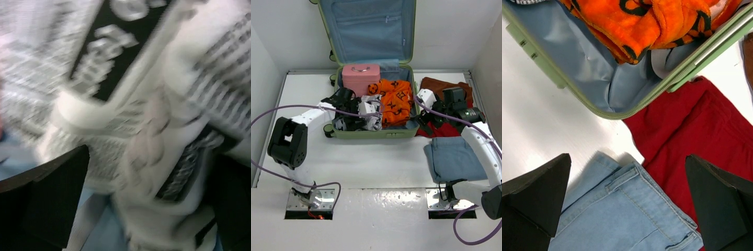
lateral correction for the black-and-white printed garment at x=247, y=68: right
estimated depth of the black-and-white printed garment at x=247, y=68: 3 inches
